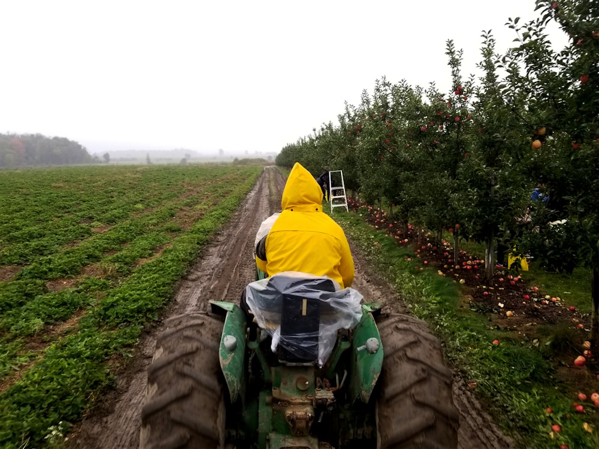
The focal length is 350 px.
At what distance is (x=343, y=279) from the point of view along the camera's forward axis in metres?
3.17

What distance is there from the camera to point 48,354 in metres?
4.70

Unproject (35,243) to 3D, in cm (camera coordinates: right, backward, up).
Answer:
(-761, -1000, -54)

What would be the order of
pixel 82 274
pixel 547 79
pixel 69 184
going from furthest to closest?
pixel 69 184
pixel 82 274
pixel 547 79

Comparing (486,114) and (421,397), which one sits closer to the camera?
(421,397)

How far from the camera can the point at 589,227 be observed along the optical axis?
394 centimetres

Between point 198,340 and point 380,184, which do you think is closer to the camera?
point 198,340

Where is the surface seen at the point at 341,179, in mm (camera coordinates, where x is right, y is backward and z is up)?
(2246, -18750, 2408)

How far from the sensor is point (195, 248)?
995 cm

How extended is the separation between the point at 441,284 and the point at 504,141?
3.25 metres

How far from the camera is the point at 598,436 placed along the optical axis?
11.0 feet

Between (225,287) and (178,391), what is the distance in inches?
210

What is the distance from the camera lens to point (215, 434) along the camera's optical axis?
7.16 feet

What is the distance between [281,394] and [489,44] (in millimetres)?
6195

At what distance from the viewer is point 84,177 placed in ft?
108

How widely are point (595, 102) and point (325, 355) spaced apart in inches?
156

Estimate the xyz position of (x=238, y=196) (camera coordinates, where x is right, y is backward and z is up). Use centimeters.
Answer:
(-378, -2162, 177)

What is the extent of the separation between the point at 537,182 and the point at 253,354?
4414 mm

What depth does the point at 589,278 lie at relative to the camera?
24.2 ft

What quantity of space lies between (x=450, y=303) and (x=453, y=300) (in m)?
0.13

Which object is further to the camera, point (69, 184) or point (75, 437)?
point (69, 184)

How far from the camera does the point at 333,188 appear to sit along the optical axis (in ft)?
54.1

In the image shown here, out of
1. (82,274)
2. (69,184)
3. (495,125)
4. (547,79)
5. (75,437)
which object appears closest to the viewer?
(75,437)
